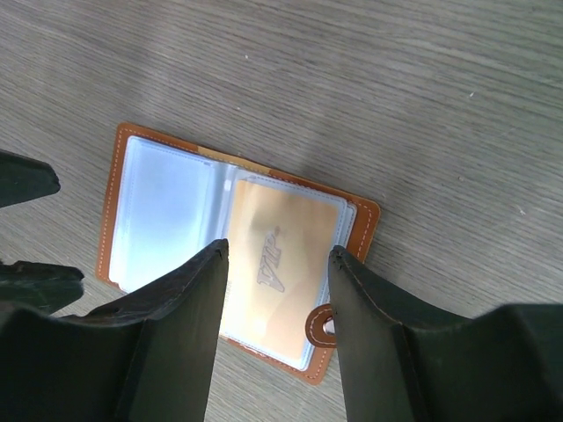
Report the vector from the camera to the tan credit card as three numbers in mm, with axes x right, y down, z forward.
-1, 10, 172
